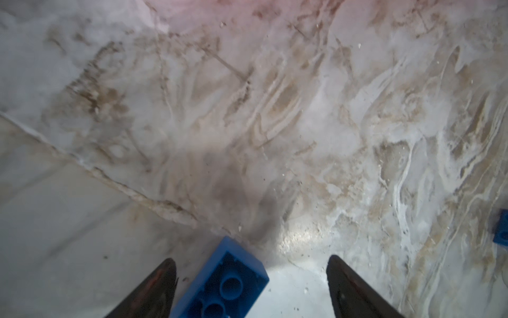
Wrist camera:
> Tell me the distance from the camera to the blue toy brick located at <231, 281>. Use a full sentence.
The blue toy brick located at <231, 281> appears at a camera distance of 102 mm.
